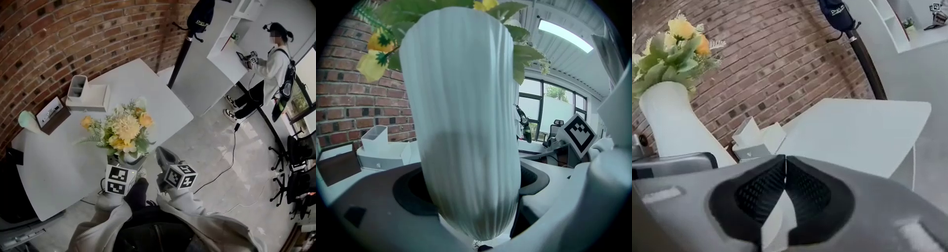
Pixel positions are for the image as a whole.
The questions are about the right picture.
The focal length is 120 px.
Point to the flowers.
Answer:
(672, 53)

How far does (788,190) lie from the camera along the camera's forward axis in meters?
0.12

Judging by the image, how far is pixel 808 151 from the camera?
410 mm

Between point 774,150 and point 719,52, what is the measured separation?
26.49 inches

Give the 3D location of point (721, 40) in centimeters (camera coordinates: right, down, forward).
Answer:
(-44.0, -53.1, 55.7)

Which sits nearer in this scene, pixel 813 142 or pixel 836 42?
pixel 813 142

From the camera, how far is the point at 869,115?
362 mm

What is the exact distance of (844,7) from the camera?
0.41 m

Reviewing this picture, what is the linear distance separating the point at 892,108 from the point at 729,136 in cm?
82.5

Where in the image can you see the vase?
(680, 123)

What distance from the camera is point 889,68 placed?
0.71 metres

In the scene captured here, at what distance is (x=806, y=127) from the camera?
56.7cm

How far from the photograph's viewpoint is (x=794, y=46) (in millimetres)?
684

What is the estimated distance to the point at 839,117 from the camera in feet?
1.54

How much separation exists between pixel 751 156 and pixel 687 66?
475 mm

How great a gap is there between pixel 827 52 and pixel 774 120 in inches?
25.12

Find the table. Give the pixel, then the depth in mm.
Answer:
(859, 128), 348 mm

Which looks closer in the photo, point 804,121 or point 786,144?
point 786,144

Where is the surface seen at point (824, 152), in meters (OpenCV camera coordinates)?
(0.104, 0.081, 0.362)

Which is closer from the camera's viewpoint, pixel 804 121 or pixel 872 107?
pixel 872 107
